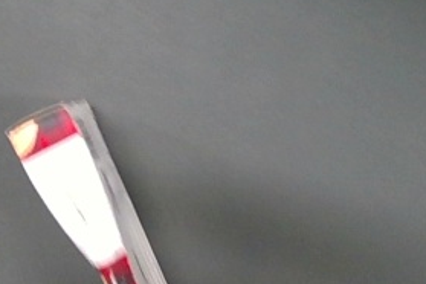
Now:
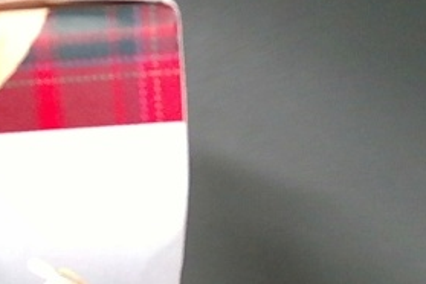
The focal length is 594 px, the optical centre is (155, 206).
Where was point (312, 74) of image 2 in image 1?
out of view
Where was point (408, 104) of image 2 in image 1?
out of view
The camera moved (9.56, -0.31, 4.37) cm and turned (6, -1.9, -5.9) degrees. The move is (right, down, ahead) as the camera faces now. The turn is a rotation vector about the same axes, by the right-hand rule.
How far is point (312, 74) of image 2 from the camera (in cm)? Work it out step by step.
Same point in image 1: out of view, so can't triangulate
Depth ≈ 34.8 cm
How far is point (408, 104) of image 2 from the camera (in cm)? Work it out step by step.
Same point in image 1: out of view, so can't triangulate
Depth ≈ 34.2 cm
